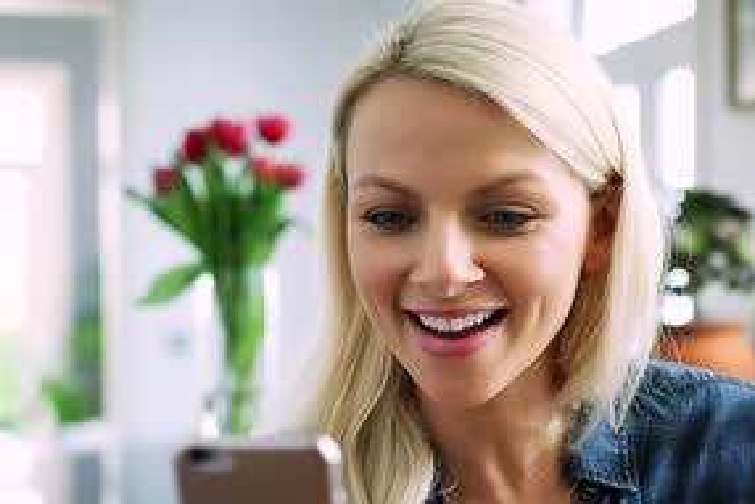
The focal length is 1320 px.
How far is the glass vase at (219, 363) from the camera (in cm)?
190.1
